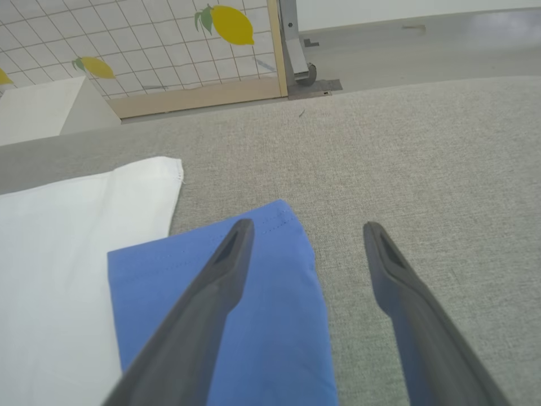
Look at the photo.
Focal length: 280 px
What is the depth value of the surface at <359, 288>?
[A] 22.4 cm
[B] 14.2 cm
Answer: B
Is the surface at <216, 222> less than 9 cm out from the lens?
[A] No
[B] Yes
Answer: A
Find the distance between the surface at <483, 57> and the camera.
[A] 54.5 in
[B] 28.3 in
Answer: B
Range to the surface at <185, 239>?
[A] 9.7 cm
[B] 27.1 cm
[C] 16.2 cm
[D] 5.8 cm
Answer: C
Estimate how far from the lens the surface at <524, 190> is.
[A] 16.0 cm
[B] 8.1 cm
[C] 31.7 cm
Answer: A
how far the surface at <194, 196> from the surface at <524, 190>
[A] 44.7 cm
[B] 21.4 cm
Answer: B
